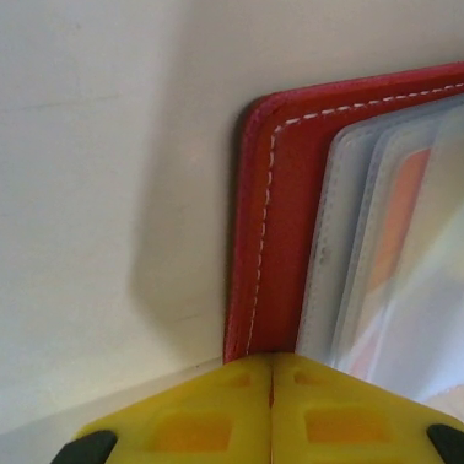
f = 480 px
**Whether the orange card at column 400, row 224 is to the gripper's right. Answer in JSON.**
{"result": true}

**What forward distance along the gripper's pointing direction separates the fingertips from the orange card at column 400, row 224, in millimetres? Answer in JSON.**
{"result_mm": 7}

